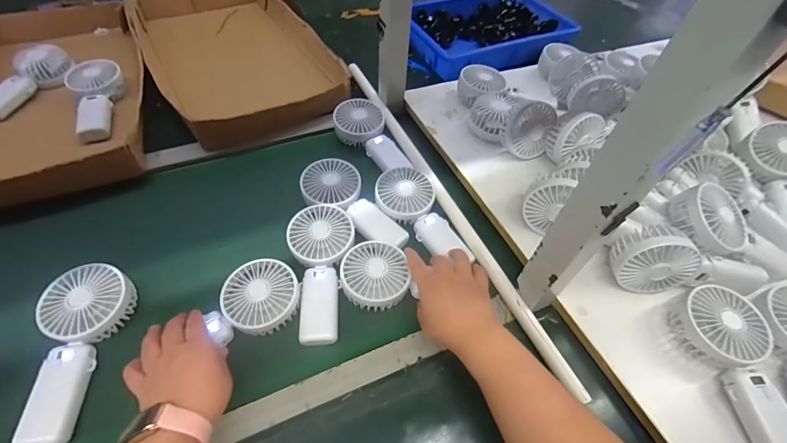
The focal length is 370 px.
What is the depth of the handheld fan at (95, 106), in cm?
65.6
